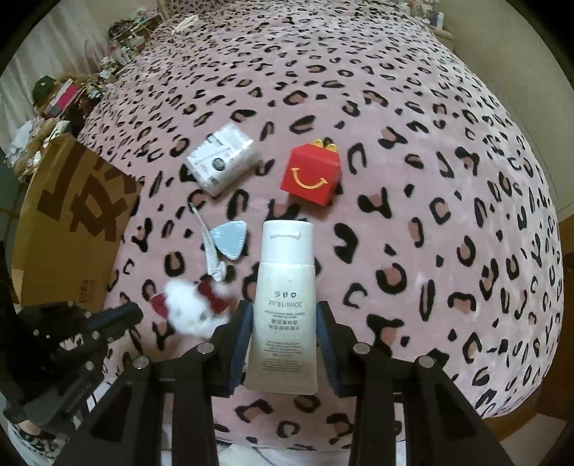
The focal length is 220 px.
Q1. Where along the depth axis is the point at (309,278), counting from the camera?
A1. It's roughly 12.1 centimetres from the lens.

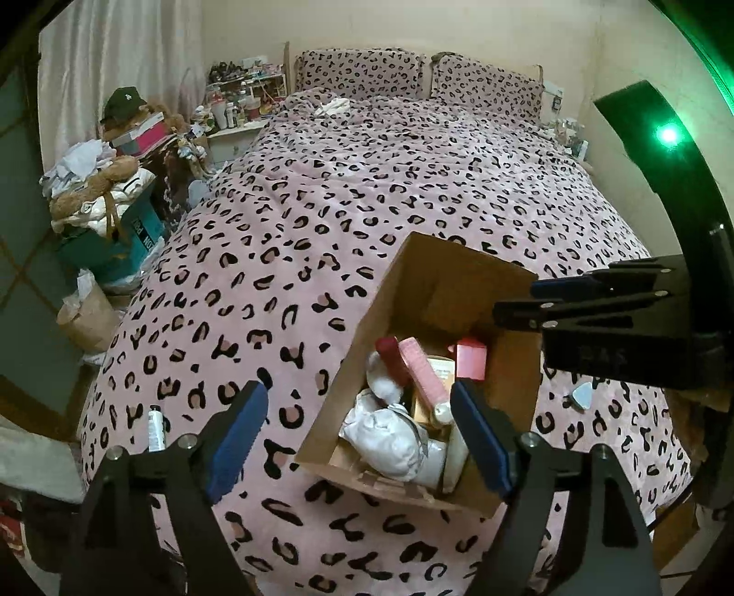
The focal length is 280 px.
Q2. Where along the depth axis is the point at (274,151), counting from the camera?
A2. It's roughly 80.0 centimetres from the lens.

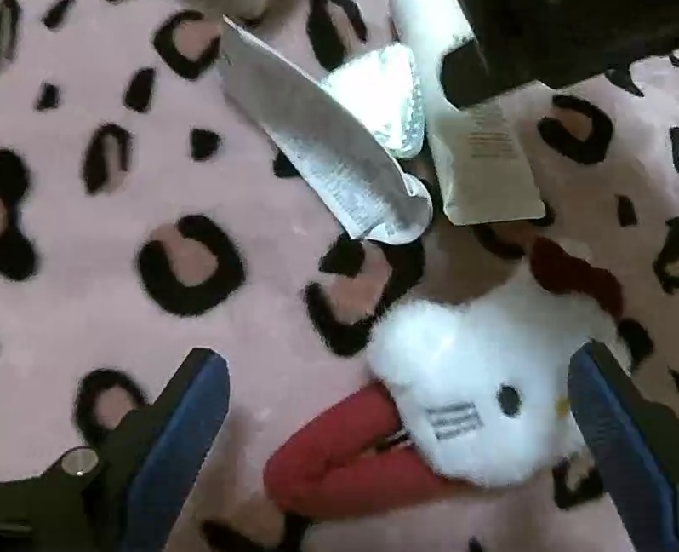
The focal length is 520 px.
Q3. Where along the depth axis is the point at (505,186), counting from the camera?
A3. It's roughly 17.5 centimetres from the lens.

